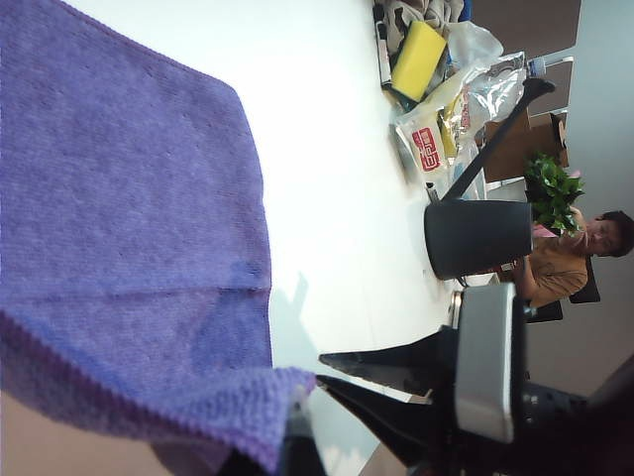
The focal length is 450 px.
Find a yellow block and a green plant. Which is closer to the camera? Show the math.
Yellow block: at (423, 45), depth ~ 69.3 cm
Green plant: at (553, 190), depth ~ 133.1 cm
Depths: 69.3 < 133.1
Closer to the camera: yellow block
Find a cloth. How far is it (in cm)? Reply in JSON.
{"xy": [135, 275], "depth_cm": 25.0}
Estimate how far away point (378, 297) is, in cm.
56.3
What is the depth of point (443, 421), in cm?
24.7
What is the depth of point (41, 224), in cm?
20.8
